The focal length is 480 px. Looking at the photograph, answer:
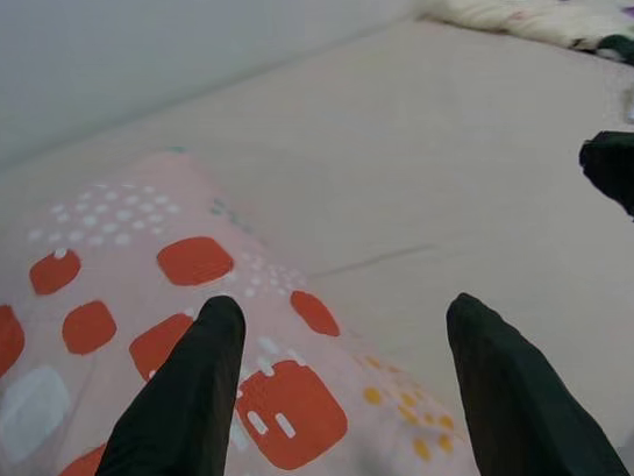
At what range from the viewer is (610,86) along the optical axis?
89.0 centimetres

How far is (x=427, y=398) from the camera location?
35.8 cm

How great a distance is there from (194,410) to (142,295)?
0.320 meters

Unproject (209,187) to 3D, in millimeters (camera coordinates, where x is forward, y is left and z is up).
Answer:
(523, 119, 55)

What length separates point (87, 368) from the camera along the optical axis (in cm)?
31.8

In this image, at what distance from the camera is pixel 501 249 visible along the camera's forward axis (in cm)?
58.5

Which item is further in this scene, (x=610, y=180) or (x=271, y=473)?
(x=271, y=473)

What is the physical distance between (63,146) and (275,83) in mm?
397

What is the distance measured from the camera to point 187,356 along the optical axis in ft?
0.261

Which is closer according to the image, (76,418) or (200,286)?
(76,418)

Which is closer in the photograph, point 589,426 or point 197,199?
point 589,426

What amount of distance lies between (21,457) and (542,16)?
1.180 meters

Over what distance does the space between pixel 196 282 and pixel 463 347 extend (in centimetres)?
30.7

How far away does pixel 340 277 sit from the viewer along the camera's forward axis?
55.8 centimetres

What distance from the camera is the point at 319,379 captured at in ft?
1.058

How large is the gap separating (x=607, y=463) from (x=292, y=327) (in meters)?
0.304

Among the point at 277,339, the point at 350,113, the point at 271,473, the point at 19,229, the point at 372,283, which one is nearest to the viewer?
the point at 271,473

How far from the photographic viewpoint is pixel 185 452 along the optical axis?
0.063 metres

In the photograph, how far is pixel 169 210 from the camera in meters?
0.451

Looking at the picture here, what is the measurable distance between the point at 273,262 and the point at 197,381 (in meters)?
0.359

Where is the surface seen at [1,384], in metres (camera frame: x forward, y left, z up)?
(0.317, 0.216, -0.101)

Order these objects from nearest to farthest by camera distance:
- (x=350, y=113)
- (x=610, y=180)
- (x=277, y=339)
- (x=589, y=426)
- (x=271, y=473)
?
(x=589, y=426) < (x=610, y=180) < (x=271, y=473) < (x=277, y=339) < (x=350, y=113)

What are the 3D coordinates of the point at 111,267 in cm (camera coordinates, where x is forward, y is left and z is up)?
(38.7, 17.0, -2.4)
